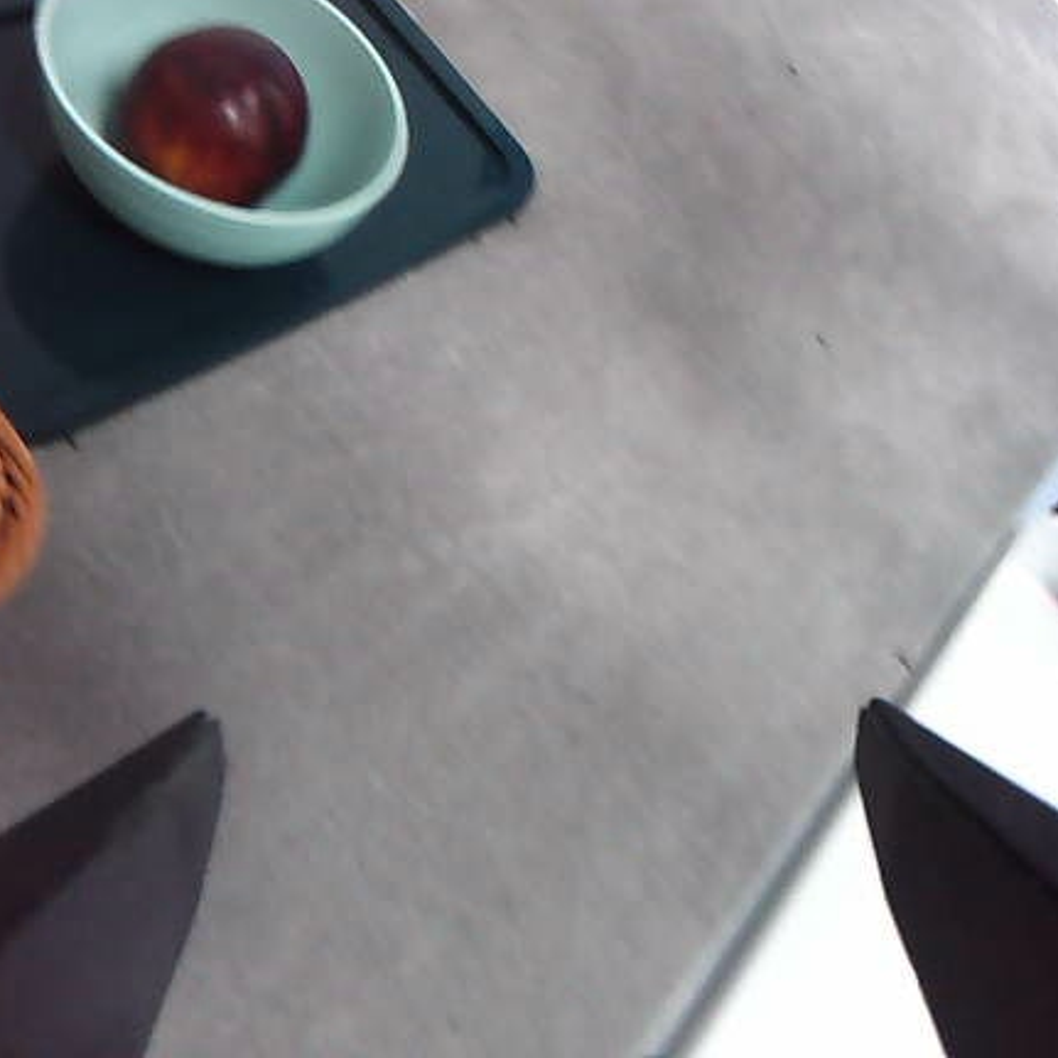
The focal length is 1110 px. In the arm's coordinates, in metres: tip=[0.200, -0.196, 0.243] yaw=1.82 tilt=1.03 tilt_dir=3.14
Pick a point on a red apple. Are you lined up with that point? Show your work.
Red apple: at (217, 99)
Spot straight below the gripper: (219, 1045)
Gap right in the picture ≈ -0.058 m
Gap up in the picture ≈ 0.268 m
Picture right, in the arm's axes = (cos(yaw), sin(yaw)) = (cos(1.82), sin(1.82)) = (-0.247, 0.969)
Picture up, in the arm's axes = (-sin(yaw), cos(yaw)) = (-0.969, -0.247)
Move = gap right * picture right + gap up * picture up = -0.058 * (-0.247, 0.969) + 0.268 * (-0.969, -0.247) = (-0.245, -0.122) m
New position = tip + move = (0.200, -0.196) + (-0.245, -0.122) = (-0.045, -0.318) m
Length of the move = sqrt((-0.245)^2 + (-0.122)^2) = 0.274 m
Lined up (within 0.02 m)? 0.274 >= 0.02, so no
